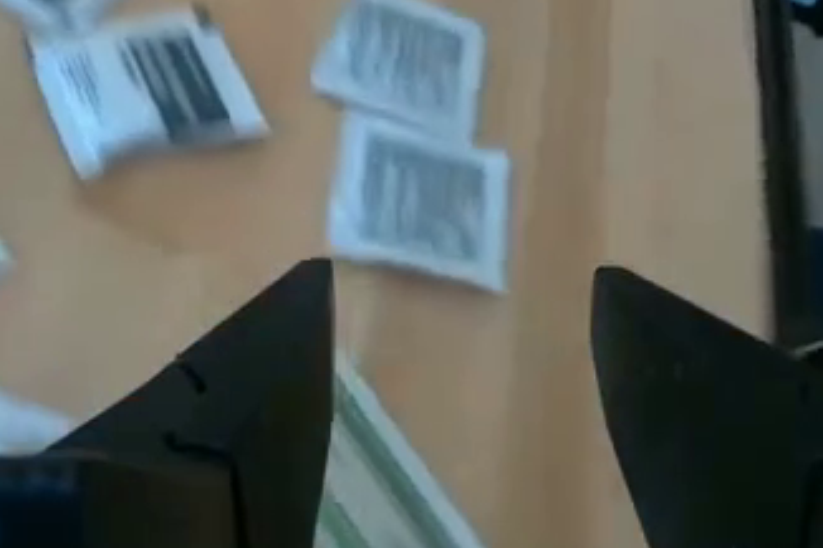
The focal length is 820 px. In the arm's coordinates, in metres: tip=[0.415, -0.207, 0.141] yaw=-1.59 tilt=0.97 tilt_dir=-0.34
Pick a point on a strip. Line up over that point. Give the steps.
Strip: at (392, 491)
Spot straight below the gripper: (237, 466)
Gap right in the image ≈ 0.040 m
Gap up in the image ≈ -0.003 m
Image right, in the arm's axes = (cos(yaw), sin(yaw)) = (cos(-1.59), sin(-1.59)) = (-0.019, -1.000)
Image up, in the arm's axes = (-sin(yaw), cos(yaw)) = (1.000, -0.019)
Move = gap right × image right + gap up × image up = 0.040 × (-0.019, -1.000) + (-0.003) × (1.000, -0.019) = (-0.004, -0.040) m
Goal = tip + move = (0.415, -0.207) + (-0.004, -0.040) = (0.411, -0.247) m
Length of the move = √((-0.004)² + (-0.040)²) = 0.040 m
Lined up before moving (within 0.02 m)? 0.040 ≥ 0.02, so no
